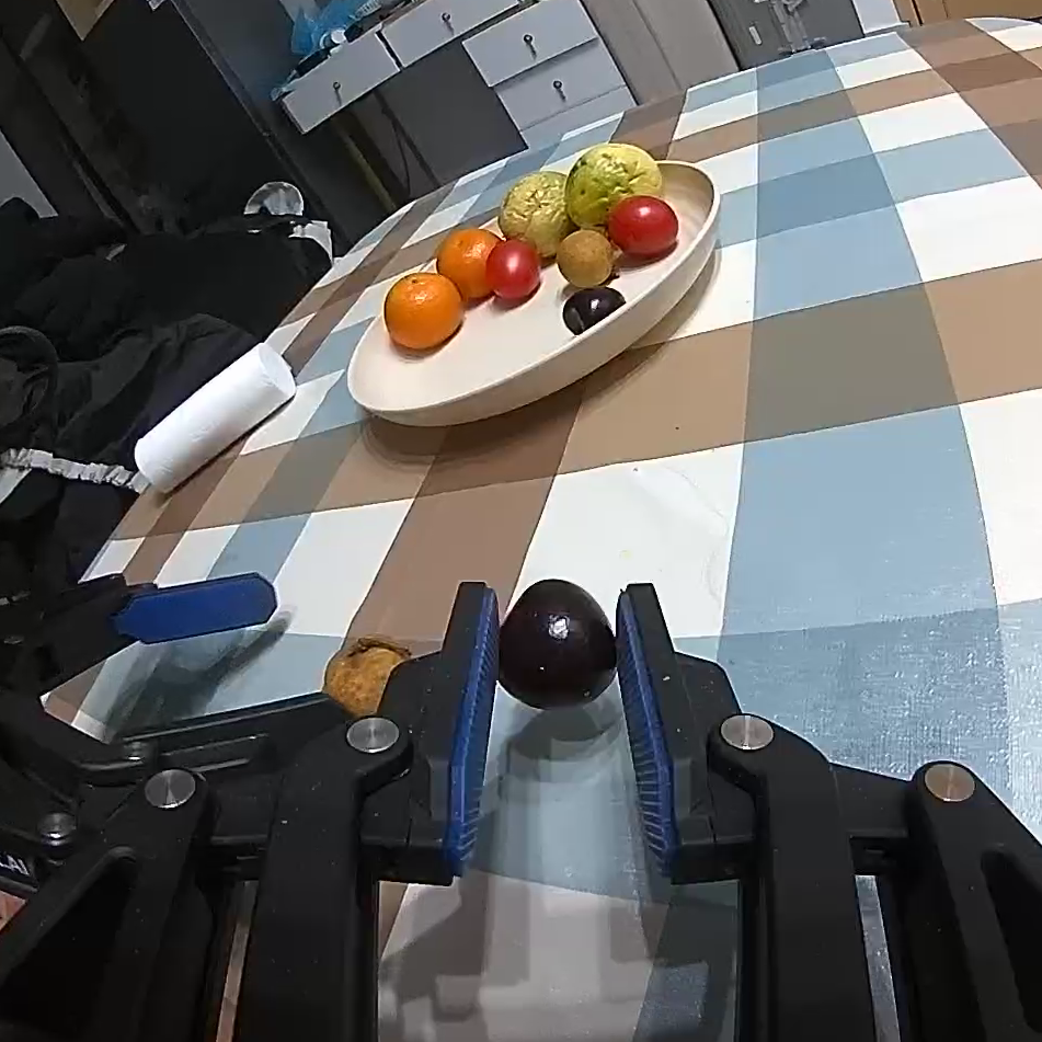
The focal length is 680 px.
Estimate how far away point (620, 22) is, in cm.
179.4
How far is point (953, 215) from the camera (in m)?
0.24
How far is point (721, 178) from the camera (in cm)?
37.2
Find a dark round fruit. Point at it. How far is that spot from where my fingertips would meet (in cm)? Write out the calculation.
Where the fingertips would meet: at (559, 632), depth ≈ 12.9 cm
Dark round fruit: at (558, 651), depth ≈ 12.6 cm
Ahead = object depth - fingertip depth = 12.6 - 12.9 = -0.3 cm
Right of the fingertips ≈ 0.0 cm
Down from the fingertips ≈ 0.3 cm
Straight-line distance = √(ahead² + right² + down²) = √((-0.3)² + 0.0² + 0.3²) = 0.4 cm
